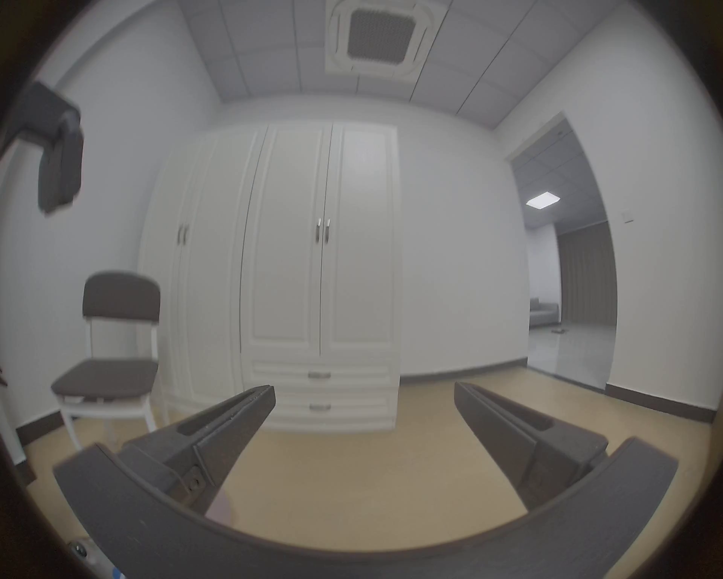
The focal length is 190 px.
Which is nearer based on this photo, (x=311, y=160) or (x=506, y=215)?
(x=311, y=160)

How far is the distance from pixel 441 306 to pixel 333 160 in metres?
1.327

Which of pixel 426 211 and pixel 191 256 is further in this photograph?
pixel 426 211

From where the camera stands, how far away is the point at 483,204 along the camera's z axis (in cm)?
166.1

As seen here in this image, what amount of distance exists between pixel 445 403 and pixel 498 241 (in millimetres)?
1554

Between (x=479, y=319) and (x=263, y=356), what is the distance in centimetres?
171.1

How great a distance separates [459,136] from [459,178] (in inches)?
24.90

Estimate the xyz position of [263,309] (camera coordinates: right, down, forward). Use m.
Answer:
(-0.470, 0.095, 0.873)

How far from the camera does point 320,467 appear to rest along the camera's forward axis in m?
0.639

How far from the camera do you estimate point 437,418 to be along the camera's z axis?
3.303 ft

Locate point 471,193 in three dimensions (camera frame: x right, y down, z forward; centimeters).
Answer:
(108.3, -94.8, 164.6)

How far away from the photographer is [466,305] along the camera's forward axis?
158.2 cm

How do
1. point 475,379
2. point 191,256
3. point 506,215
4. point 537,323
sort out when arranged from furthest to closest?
point 537,323 → point 506,215 → point 475,379 → point 191,256

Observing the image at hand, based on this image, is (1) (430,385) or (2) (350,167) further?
(1) (430,385)

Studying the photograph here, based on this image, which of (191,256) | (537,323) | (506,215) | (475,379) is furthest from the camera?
(537,323)

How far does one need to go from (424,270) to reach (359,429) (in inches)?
47.94

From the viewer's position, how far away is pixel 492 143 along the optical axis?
176.8 centimetres

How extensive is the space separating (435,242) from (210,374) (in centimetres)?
181.5

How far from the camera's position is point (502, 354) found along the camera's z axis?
162.6 centimetres

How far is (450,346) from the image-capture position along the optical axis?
1552 millimetres

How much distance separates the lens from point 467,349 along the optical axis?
1573 mm

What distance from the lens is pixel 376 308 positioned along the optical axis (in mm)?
938

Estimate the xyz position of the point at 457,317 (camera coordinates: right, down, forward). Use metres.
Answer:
(0.826, 0.237, 1.567)
